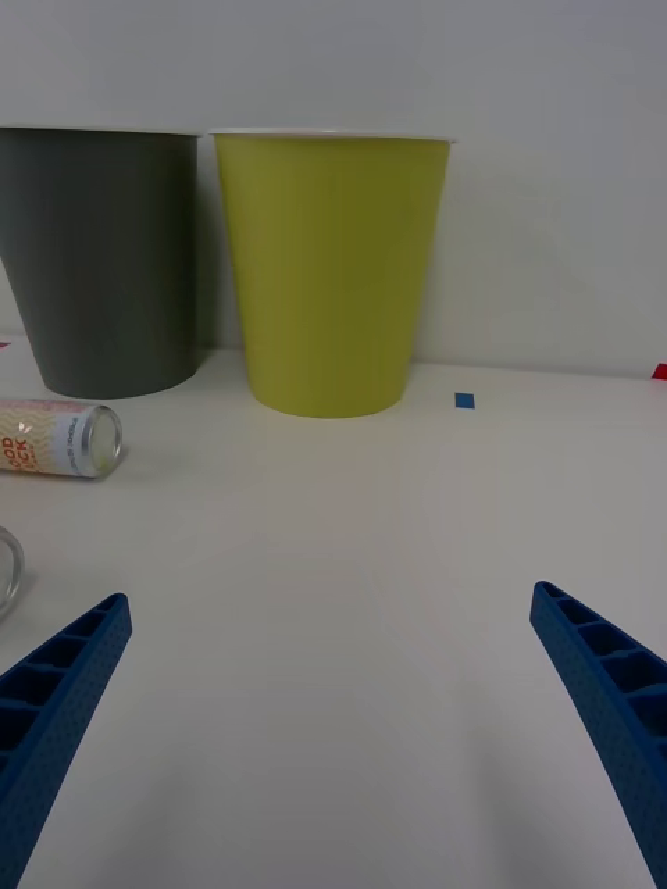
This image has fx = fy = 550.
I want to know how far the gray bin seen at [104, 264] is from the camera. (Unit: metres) roughly 0.457 meters
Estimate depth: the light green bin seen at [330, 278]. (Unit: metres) roughly 0.432 meters
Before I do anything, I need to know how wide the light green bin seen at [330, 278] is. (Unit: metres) roughly 0.169 meters
